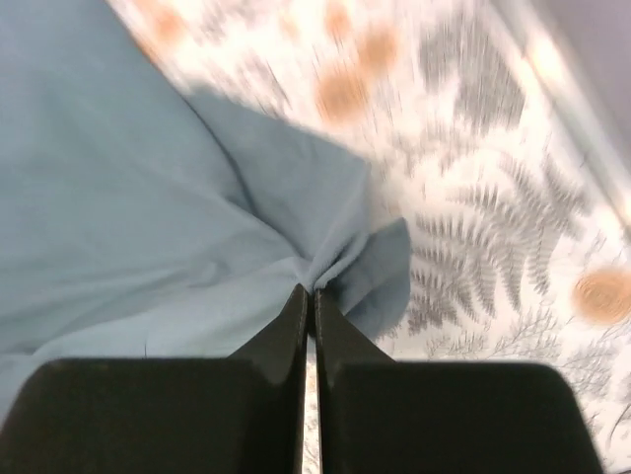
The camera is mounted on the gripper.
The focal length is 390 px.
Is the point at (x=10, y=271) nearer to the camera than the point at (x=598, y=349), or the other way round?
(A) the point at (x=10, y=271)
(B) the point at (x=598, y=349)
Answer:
(B)
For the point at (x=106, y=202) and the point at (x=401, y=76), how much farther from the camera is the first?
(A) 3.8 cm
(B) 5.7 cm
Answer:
(B)
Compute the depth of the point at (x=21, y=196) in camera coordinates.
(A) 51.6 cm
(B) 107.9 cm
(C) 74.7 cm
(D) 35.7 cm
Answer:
(D)
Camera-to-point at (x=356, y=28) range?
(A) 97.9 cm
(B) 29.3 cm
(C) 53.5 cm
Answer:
(B)
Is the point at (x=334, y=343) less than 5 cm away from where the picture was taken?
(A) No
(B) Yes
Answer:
(A)
